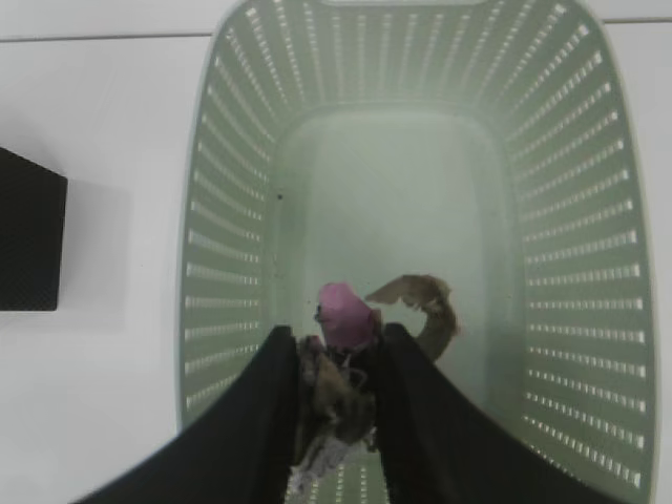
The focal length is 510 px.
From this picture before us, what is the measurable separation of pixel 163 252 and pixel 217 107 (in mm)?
105

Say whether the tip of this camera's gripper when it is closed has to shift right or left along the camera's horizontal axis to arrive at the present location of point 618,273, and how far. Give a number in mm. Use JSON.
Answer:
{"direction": "right", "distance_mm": 101}

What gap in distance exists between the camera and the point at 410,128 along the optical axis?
0.896ft

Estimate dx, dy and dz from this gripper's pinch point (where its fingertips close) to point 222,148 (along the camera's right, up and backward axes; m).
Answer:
(-0.045, 0.058, -0.084)

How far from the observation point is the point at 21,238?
0.24 meters

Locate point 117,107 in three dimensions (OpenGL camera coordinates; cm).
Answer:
(-12.1, 6.8, -28.4)

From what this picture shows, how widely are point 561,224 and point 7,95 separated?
0.969 ft

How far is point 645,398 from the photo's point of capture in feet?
0.55

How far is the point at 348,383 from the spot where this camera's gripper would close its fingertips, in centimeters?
1.3

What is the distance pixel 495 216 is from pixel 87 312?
213 mm

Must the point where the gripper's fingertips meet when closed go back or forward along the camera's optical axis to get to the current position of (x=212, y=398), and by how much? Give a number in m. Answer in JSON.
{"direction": "forward", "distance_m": 0.076}

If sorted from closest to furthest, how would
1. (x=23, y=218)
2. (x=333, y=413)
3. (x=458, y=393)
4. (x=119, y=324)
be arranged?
1. (x=458, y=393)
2. (x=333, y=413)
3. (x=23, y=218)
4. (x=119, y=324)

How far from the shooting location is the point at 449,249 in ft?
0.86

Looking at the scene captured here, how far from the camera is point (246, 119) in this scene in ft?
0.74

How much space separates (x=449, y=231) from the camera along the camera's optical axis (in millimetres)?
263

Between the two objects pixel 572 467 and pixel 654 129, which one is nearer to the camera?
pixel 572 467

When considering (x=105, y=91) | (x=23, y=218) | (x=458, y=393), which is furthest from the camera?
(x=105, y=91)

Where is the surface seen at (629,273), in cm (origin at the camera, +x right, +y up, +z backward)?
(10.0, -1.4, -17.8)

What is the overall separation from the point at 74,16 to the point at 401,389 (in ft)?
0.99

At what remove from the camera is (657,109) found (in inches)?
10.76

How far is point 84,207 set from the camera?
0.901ft

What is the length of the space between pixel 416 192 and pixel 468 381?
0.10 meters

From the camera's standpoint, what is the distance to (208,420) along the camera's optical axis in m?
0.08

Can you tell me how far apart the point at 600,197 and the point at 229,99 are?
5.79 inches

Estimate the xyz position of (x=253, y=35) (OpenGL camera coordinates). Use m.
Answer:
(-0.033, 0.077, -0.202)

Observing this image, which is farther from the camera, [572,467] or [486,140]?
[486,140]

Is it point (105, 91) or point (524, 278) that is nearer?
point (524, 278)
